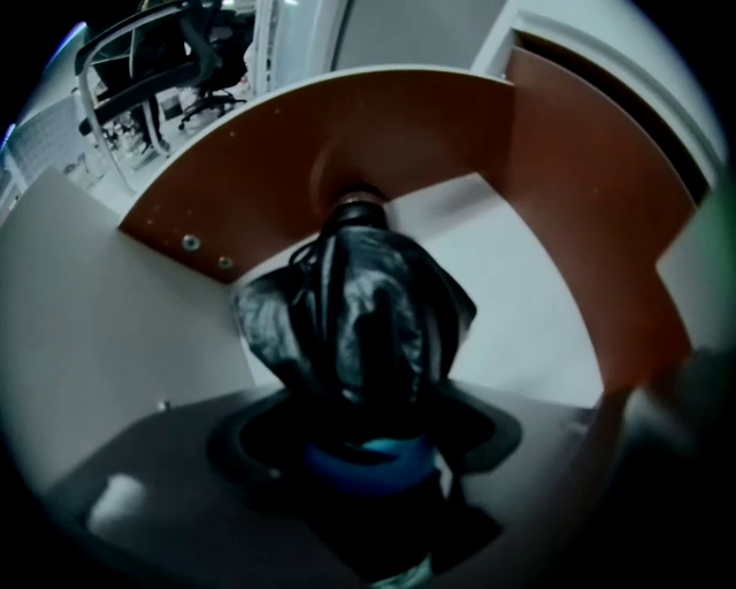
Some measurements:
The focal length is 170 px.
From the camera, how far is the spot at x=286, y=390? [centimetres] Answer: 8.0
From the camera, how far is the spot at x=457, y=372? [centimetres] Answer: 9.5
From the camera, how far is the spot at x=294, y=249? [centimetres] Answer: 12.9
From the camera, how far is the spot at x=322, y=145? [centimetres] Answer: 7.3
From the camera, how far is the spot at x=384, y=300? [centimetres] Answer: 8.4
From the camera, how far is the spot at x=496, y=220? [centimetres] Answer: 12.3
